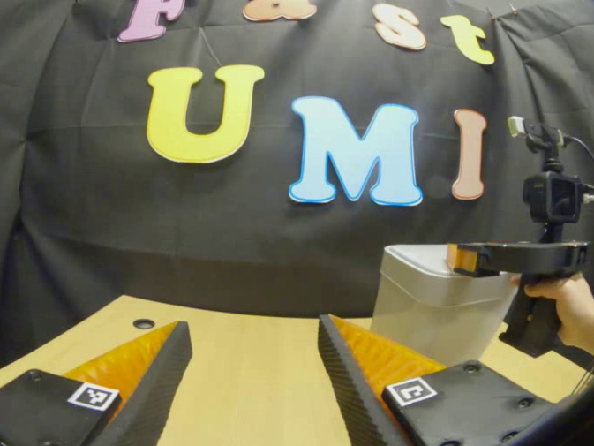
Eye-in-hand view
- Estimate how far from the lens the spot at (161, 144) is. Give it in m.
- 0.657 metres
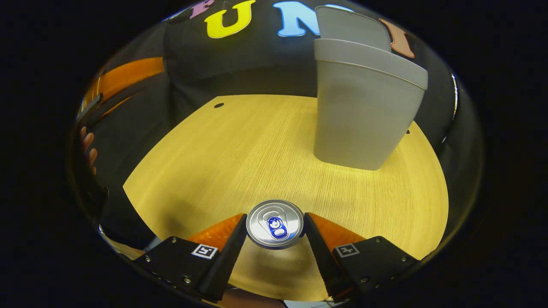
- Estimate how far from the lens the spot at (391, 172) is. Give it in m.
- 0.242 metres
